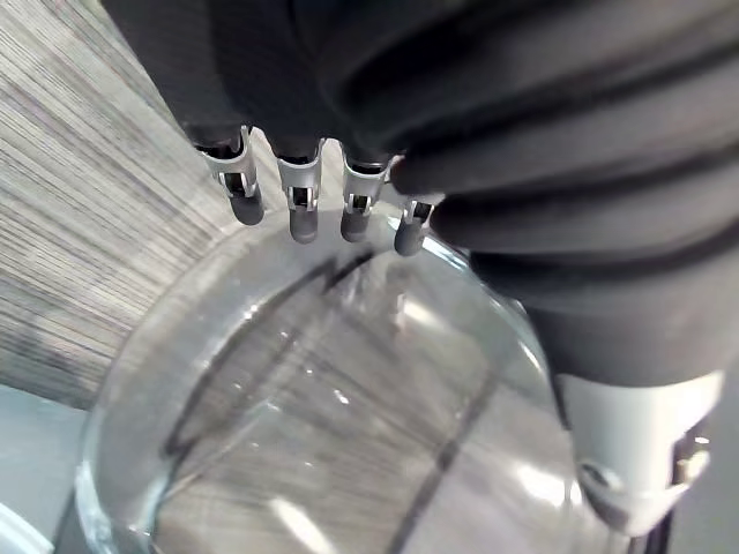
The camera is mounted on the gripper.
How far is it from the spot at (308, 218) over to the spot at (633, 274) in millimeters? -> 160 mm.
What distance is the spot at (567, 341) from the camera at in millimeters? -> 75 mm.
Compute the depth of the spot at (202, 90) in camera coordinates. [millimeters] -> 85 mm.
At what distance from the camera does the spot at (56, 286) appear in millimeters? -> 413 mm.
how far away is the spot at (633, 274) from the camera in this shot
[millimeters] -> 58 mm.
Depth estimate for the spot at (308, 218), please. [millimeters] -> 192 mm.
How far off is the spot at (540, 321) from whoever took this picture in millimeters? -> 77 mm.
What's the depth to the spot at (423, 193) in millimeters? -> 77 mm.
